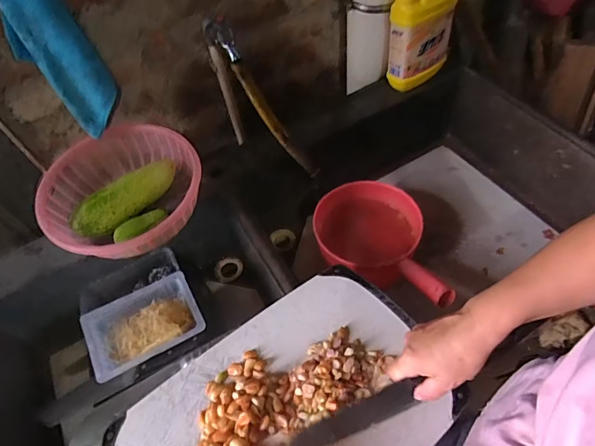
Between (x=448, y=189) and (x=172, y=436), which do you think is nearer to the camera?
(x=172, y=436)

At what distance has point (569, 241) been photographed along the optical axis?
355mm

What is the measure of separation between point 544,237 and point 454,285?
0.219m

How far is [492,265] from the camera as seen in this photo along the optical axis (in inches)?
30.30

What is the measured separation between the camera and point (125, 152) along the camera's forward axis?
0.786 meters

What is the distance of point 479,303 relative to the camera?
1.232ft

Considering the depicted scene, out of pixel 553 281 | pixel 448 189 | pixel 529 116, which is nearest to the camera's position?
pixel 553 281

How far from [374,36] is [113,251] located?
639 mm

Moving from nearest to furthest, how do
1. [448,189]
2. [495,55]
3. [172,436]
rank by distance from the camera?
1. [172,436]
2. [448,189]
3. [495,55]

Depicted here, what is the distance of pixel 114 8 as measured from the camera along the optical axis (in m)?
0.626

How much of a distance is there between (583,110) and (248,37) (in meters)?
1.017

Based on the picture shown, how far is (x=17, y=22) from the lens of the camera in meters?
0.564

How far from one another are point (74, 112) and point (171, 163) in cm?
17.5

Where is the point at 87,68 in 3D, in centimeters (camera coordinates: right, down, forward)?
(-32.7, -24.2, 62.9)

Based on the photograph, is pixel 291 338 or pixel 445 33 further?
pixel 445 33

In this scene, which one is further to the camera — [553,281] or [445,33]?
[445,33]

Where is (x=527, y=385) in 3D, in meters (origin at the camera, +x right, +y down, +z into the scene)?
(0.241, 0.171, 0.406)

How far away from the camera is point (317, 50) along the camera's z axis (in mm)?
910

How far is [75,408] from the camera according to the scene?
0.601 metres

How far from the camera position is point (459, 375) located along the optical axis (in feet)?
1.227

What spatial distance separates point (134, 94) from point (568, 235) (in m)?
0.707

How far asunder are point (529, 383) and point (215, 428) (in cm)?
35.7

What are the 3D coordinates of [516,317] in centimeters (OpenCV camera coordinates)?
(20.5, 8.8, 36.3)
